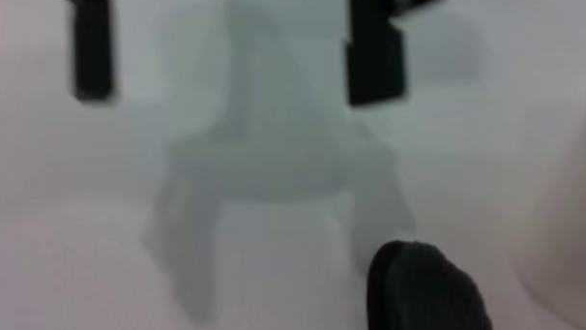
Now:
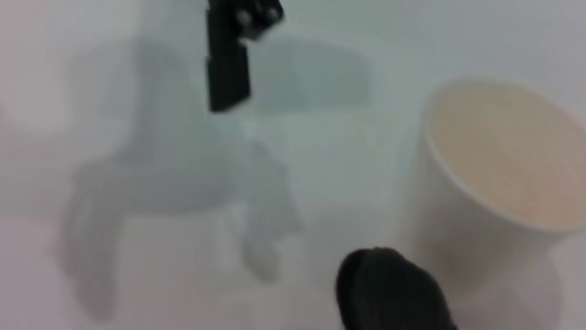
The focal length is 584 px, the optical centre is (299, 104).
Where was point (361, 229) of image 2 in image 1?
[479, 230]
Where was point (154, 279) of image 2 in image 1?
[255, 276]
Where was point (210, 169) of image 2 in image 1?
[310, 152]
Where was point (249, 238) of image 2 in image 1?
[355, 234]
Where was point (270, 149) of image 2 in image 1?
[374, 131]
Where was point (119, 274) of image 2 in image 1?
[218, 268]
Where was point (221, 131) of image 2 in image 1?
[321, 108]
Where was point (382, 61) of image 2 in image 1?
[495, 32]
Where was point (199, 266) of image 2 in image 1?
[303, 264]
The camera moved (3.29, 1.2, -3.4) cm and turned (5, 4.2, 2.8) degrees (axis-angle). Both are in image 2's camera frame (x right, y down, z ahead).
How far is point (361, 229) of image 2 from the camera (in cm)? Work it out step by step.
Same point in image 1: (479, 230)
Lens distortion: small
Without the rotation = (479, 230) rotated by (-5, -4.2, -2.8) degrees = (444, 273)
Parallax in x = 444 - 361 = 83 px
Pixels from centre = 444 - 299 = 145 px
Depth = (focal length * move right - pixels from centre * move ahead) / parallax = (584 * 3.29 - 145 * (-3.4)) / 83 = (1921.36 - (-493)) / 83 = 2414.36 / 83 = 29.1 cm
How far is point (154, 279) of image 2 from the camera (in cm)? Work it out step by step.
Same point in image 1: (255, 276)
Lens distortion: small
Without the rotation = (255, 276) rotated by (-5, -4.2, -2.8) degrees = (220, 338)
Parallax in x = 220 - 154 = 66 px
Pixels from centre = 220 - 299 = -79 px
Depth = (focal length * move right - pixels from centre * move ahead) / parallax = (584 * 3.29 - (-79) * (-3.4)) / 66 = (1921.36 - 268.6) / 66 = 1652.76 / 66 = 25.0 cm
